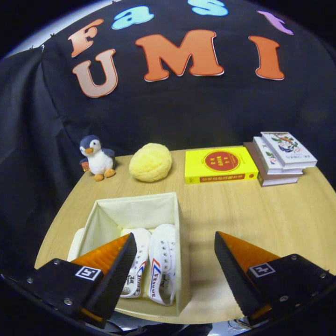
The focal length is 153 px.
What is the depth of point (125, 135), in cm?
86.0
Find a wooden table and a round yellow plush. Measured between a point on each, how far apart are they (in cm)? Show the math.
Wooden table: at (266, 218), depth ≈ 36.3 cm
Round yellow plush: at (151, 162), depth ≈ 53.0 cm
Difference across the image ≈ 39.7 cm
Depth difference = 53.0 − 36.3 = 16.7 cm
Total distance = √(difference across the image² + depth difference²) = √(39.7² + 16.7²) = 43.1 cm
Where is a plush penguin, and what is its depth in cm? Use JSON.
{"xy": [97, 157], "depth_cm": 61.4}
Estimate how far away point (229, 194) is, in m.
0.470
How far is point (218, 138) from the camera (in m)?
0.770
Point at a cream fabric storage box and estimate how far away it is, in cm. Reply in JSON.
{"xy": [131, 210], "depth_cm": 32.6}
